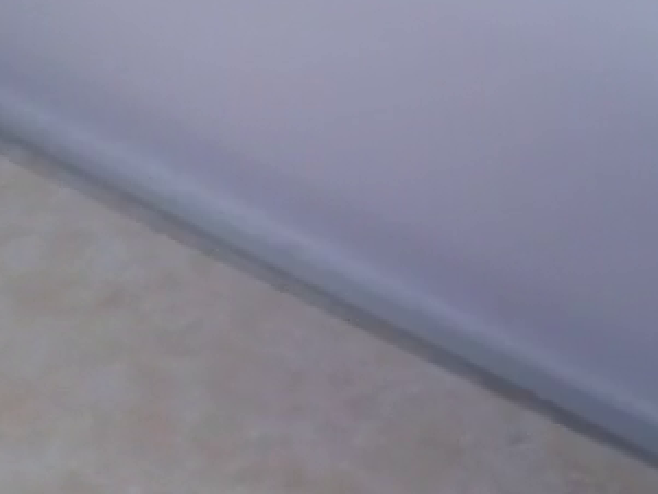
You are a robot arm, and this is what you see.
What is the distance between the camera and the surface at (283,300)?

Approx. 21.0 inches.

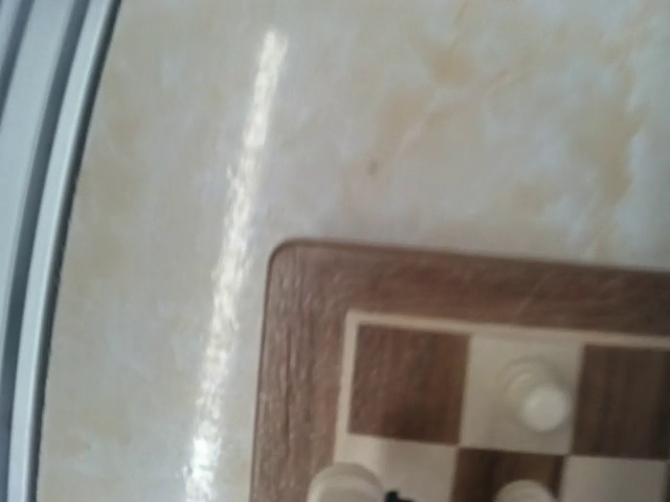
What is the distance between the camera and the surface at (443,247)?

Approx. 6.5 inches.

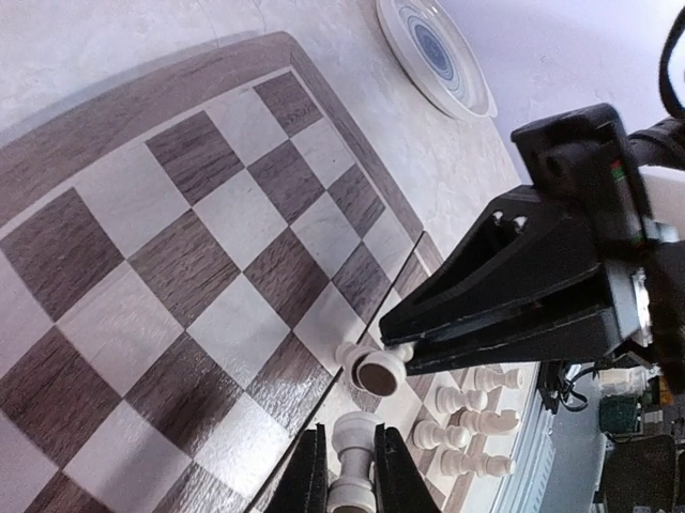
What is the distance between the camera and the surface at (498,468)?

Approx. 6.6 inches.

